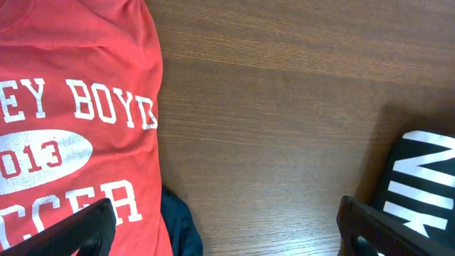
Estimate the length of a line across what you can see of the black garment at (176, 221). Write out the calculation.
Actual span ≈ 3.2 cm
Opposite edges: (165, 225), (191, 218)
Span in the image = sqrt((191 - 165)^2 + (225 - 218)^2) = 27 px
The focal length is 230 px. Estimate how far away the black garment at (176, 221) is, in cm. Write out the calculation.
Distance = focal length * actual span / span in the image = 230 * 3.2 / 27 = 27.3 cm
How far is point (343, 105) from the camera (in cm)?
33.5
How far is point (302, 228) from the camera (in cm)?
33.2
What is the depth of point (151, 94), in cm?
26.6
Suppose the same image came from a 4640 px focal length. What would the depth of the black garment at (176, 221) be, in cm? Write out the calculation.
Distance = focal length * actual span / span in the image = 4640 * 3.2 / 27 = 549.9 cm
